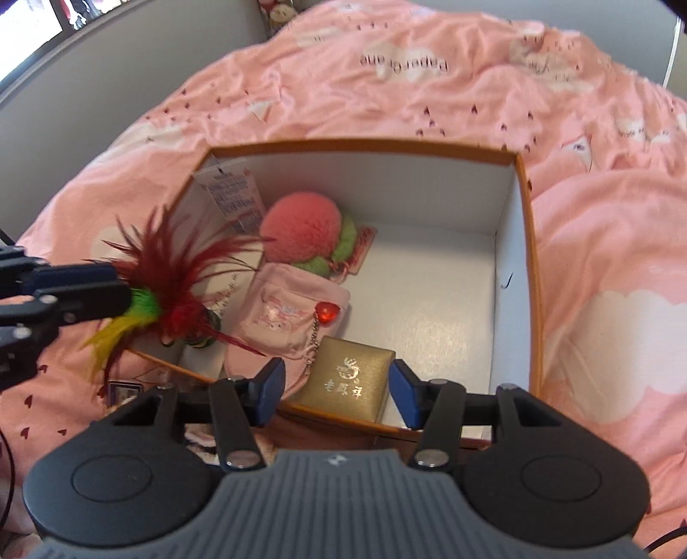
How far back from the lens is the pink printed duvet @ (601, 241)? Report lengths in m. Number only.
0.230
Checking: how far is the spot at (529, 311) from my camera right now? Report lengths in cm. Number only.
17.3
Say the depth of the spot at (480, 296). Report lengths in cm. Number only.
28.5
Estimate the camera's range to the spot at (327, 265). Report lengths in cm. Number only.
30.3
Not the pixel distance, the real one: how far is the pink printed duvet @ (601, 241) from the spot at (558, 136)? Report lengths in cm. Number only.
25.8
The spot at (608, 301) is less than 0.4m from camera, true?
yes
